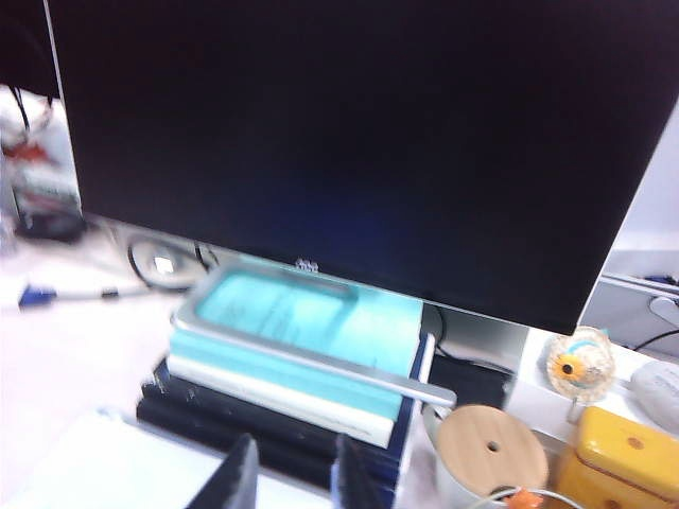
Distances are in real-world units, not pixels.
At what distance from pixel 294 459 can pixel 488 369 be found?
30.2 centimetres

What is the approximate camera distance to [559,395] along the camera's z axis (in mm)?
472

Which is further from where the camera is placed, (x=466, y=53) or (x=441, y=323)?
(x=441, y=323)

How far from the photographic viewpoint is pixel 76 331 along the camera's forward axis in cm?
63.9

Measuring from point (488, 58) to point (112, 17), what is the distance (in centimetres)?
31.5

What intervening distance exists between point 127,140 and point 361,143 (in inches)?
9.33

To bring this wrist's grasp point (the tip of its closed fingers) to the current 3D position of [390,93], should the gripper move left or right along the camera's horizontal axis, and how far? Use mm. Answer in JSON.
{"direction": "right", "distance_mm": 45}

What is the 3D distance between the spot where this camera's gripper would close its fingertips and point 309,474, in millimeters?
435

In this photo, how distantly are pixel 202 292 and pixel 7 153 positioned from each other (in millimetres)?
514

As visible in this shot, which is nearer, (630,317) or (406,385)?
(406,385)

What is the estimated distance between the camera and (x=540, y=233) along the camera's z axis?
41.1 centimetres

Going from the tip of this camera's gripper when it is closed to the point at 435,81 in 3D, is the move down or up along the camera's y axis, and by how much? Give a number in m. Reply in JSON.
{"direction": "up", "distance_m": 0.168}

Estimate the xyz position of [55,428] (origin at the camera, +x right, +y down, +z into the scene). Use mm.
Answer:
(-307, 187, 513)

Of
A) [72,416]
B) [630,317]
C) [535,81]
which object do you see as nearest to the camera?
[535,81]

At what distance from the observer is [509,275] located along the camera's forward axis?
0.441m

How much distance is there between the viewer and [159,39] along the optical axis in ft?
1.355

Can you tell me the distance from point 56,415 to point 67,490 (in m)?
0.101

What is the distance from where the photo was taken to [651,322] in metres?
0.599

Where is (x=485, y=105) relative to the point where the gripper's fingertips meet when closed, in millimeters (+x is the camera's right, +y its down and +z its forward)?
(115, -150, 273)

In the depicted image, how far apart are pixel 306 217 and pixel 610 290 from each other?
40.8cm

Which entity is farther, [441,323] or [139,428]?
[441,323]

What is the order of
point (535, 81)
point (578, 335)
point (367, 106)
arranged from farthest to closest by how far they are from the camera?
point (578, 335) > point (367, 106) > point (535, 81)

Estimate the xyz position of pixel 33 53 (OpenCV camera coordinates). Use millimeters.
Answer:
(-501, -320, 774)

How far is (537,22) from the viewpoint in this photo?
0.332 m

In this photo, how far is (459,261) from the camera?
447mm

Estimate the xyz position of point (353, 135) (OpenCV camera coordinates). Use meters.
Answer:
(0.007, -0.100, 0.410)

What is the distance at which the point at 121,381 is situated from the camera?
0.578 meters
